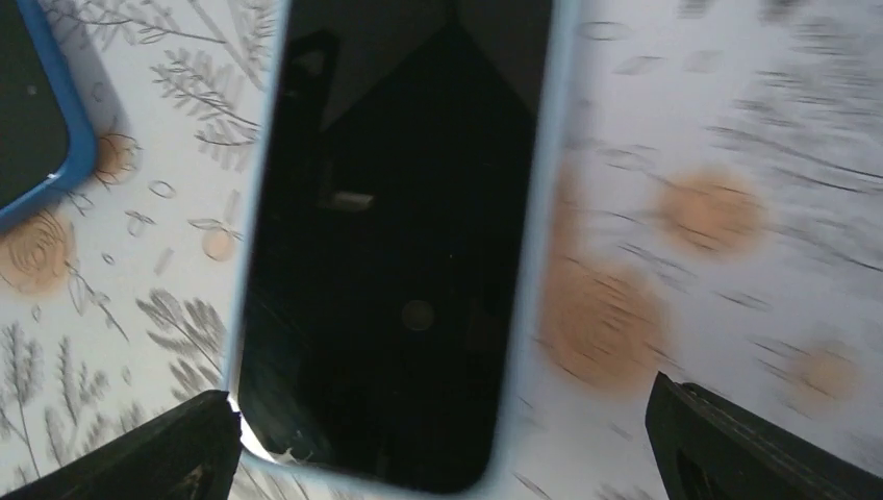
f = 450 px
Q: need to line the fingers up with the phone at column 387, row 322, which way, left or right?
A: left
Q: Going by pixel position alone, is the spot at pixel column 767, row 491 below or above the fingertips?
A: below
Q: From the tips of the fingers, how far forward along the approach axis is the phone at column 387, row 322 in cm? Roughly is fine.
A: 3
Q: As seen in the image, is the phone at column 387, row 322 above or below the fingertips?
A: above
